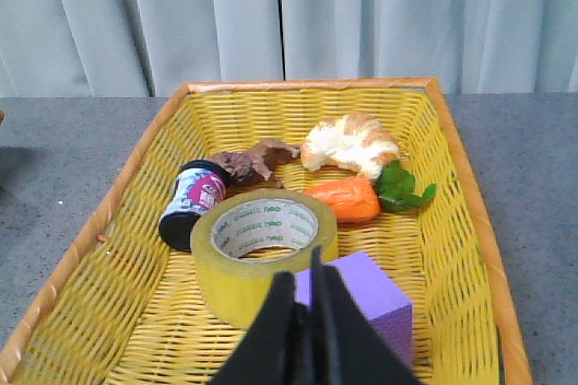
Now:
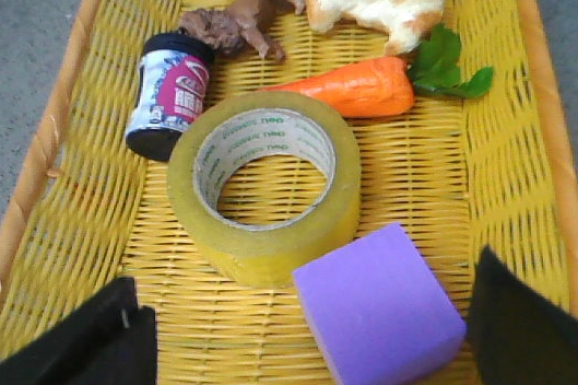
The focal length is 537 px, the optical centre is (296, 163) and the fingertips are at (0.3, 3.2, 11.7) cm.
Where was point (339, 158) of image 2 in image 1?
[321, 224]
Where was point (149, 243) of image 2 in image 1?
[165, 305]
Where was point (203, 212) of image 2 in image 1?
[217, 254]
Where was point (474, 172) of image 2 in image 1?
[427, 255]
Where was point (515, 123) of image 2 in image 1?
[450, 208]
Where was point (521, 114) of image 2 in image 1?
[454, 201]
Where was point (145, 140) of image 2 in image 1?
[175, 221]
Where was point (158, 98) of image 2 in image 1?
[189, 195]
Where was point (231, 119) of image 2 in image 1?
[241, 205]
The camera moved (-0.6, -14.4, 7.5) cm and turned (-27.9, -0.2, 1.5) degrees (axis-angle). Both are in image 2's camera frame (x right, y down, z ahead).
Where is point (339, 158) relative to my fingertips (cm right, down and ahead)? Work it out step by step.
In image 1: (321, 224)
Lens distortion: small
With the camera's turn undone = (321, 224) rotated by (27.9, 0.2, -1.5) degrees = (323, -48)
Parallax in y = -48 − 158 = -206 px
Pixels from centre = -48 − 163 = -211 px
Depth = (focal length × move down − pixels from centre × move ahead) / parallax = (537 × (-14.4) − (-211) × 7.5) / (-206) = (-7732.8 − (-1582.5)) / (-206) = -6150.3 / (-206) = 29.9 cm
Right of the camera = (x − centre x) × depth / focal length = (339 − 296) × 29.9 / 537 = 2.4 cm
Down from the camera = (y − centre y) × depth / focal length = (158 − 163) × 29.9 / 537 = -0.3 cm
From the fingertips = (right, down, depth) − fingertips = (2.4, -0.3, 29.9) − (0.3, 3.2, 11.7) = (2.1, -3.5, 18.2) cm
Is that point where the fingertips would close? no
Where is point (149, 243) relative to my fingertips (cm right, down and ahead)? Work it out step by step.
In image 1: (165, 305)
Lens distortion: small
With the camera's turn undone = (165, 305) rotated by (27.9, 0.2, -1.5) degrees = (168, 42)
Parallax in y = 42 − 243 = -201 px
Pixels from centre = 42 − 163 = -121 px
Depth = (focal length × move down − pixels from centre × move ahead) / parallax = (537 × (-14.4) − (-121) × 7.5) / (-201) = (-7732.8 − (-907.5)) / (-201) = -6825.3 / (-201) = 34.0 cm
Right of the camera = (x − centre x) × depth / focal length = (149 − 296) × 34.0 / 537 = -9.3 cm
Down from the camera = (y − centre y) × depth / focal length = (243 − 163) × 34.0 / 537 = 5.1 cm
From the fingertips = (right, down, depth) − fingertips = (-9.3, 5.1, 34.0) − (0.3, 3.2, 11.7) = (-9.6, 1.9, 22.3) cm
Is that point where the fingertips would close? no
